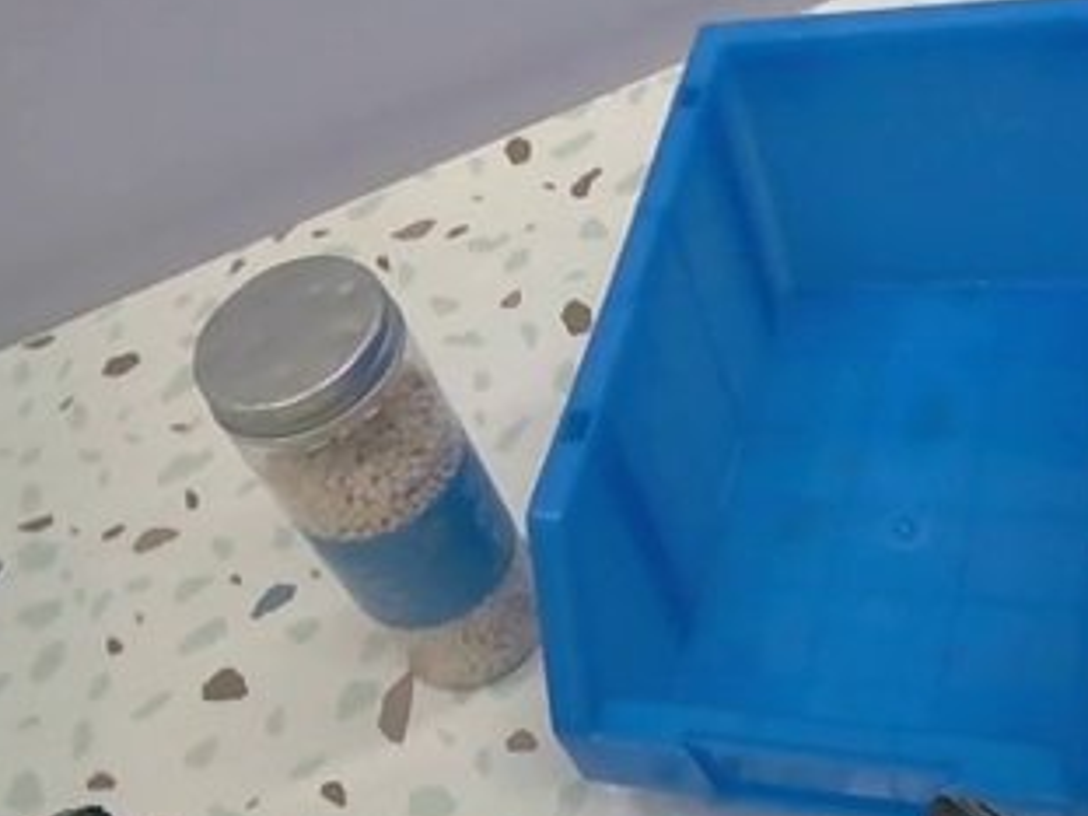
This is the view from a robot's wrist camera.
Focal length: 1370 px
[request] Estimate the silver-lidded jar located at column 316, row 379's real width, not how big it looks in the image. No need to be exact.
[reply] 56 millimetres.
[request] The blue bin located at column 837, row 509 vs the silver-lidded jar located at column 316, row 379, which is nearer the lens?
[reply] The silver-lidded jar.
